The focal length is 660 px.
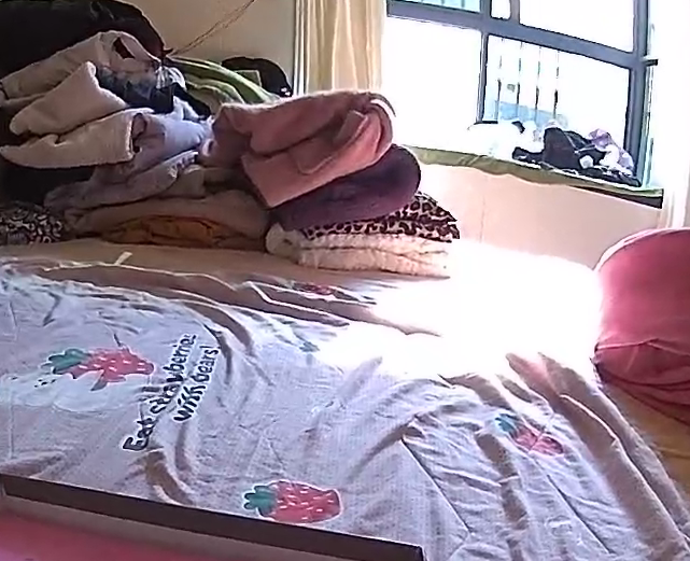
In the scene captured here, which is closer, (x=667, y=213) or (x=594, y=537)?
(x=594, y=537)

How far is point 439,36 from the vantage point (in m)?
3.341

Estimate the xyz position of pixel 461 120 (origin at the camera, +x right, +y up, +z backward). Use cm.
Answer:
(63.2, 84.5, -337.9)

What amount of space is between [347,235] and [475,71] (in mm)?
2441

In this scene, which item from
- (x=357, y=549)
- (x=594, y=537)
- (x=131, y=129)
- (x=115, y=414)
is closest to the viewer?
(x=357, y=549)

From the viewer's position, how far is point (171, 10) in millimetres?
2659

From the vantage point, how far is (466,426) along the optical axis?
63.1 cm

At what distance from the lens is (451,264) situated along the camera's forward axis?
4.430 ft

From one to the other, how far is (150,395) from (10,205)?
3.101ft

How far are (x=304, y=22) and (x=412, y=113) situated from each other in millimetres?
911

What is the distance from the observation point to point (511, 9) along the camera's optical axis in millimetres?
3330

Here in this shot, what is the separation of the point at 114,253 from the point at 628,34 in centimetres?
321.1

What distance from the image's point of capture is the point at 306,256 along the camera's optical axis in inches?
49.65

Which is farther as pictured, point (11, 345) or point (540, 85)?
point (540, 85)

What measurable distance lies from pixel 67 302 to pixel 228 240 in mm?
525

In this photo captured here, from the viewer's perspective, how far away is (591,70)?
3.362 m

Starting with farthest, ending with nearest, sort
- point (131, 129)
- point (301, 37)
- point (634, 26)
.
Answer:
point (634, 26) → point (301, 37) → point (131, 129)

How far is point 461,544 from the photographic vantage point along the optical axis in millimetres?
455

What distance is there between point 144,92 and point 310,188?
1.594 ft

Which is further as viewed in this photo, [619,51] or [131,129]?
[619,51]

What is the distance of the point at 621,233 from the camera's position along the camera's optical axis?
2.869 meters

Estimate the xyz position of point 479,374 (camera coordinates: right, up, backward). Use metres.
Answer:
(0.158, -0.102, -0.757)

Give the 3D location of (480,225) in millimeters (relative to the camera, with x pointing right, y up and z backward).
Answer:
(606, 256, -2901)
